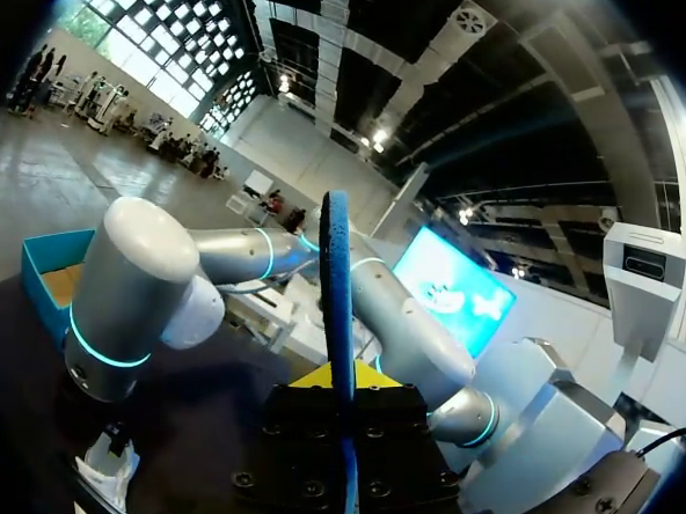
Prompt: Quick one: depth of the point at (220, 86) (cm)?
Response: 680.0cm.

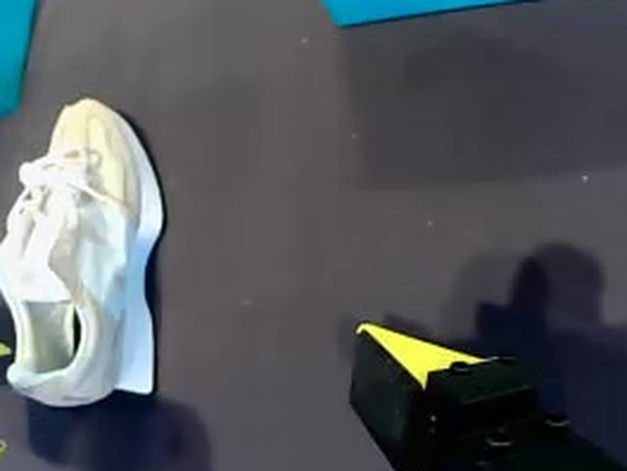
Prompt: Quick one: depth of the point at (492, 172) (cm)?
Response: 35.6cm.

